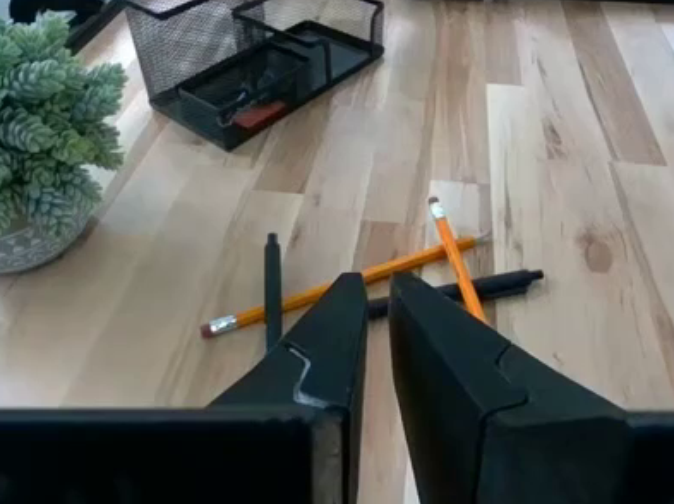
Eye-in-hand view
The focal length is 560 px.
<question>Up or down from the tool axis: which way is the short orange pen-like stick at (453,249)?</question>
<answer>down</answer>
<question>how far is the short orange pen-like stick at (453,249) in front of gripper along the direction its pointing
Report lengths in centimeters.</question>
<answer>21.9</answer>
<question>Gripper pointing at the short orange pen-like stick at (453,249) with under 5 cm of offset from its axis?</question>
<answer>No</answer>
